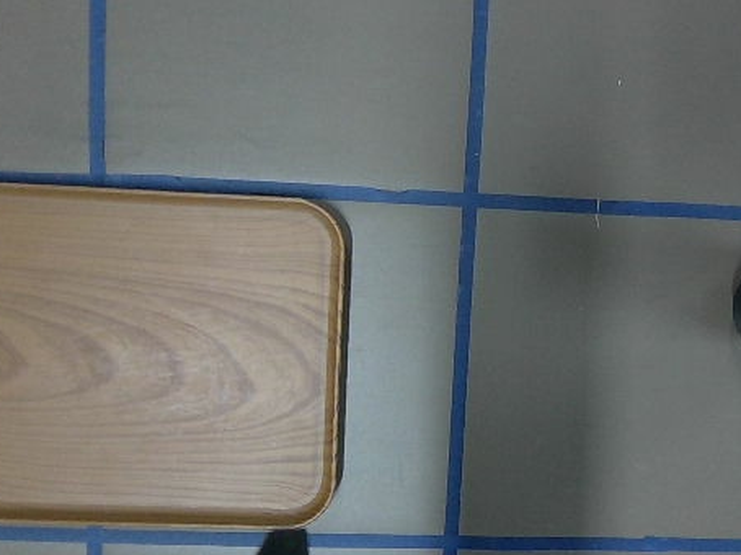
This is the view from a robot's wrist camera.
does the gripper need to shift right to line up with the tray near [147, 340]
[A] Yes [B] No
[B]
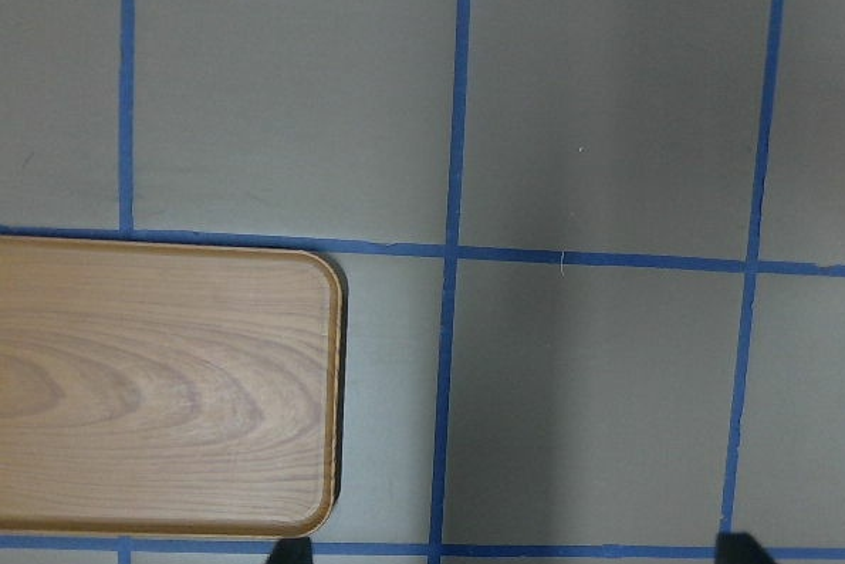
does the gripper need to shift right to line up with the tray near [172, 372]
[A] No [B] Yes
[A]
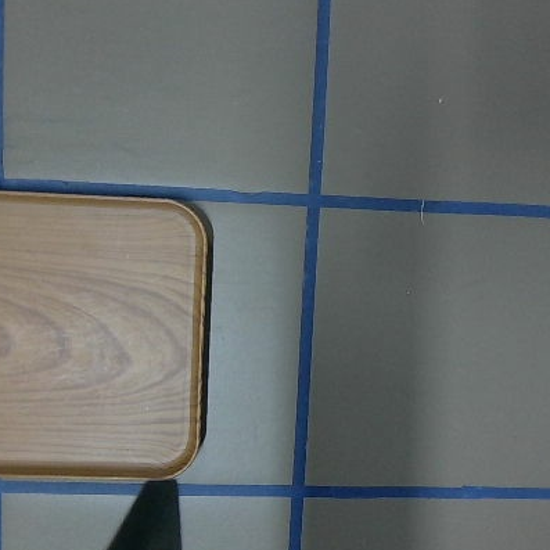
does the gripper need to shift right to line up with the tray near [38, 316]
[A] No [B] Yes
[A]
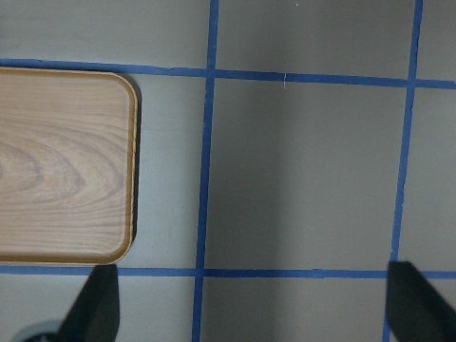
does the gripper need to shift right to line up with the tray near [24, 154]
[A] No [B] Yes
[A]
